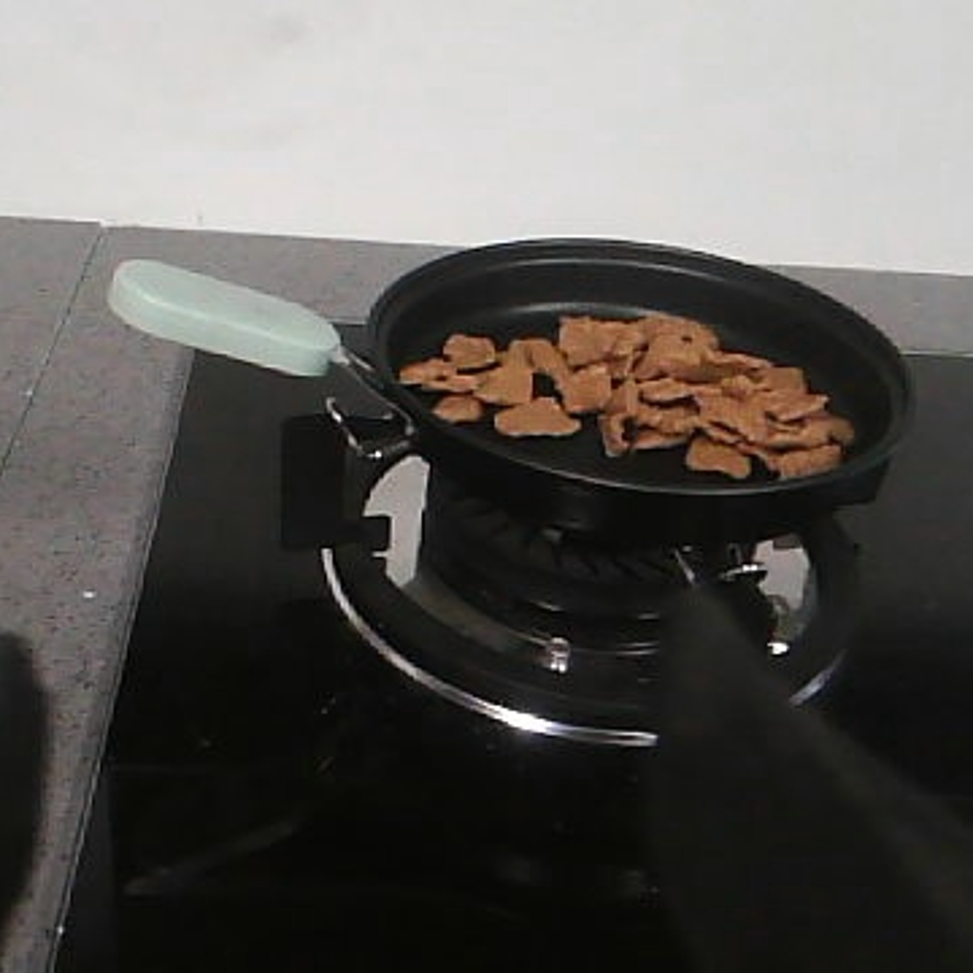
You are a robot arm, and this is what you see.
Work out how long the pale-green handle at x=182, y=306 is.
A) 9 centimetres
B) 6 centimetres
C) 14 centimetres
B
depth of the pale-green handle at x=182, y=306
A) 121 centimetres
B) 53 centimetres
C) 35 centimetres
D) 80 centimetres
C
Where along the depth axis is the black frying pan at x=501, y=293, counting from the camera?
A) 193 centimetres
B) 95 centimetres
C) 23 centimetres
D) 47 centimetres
D
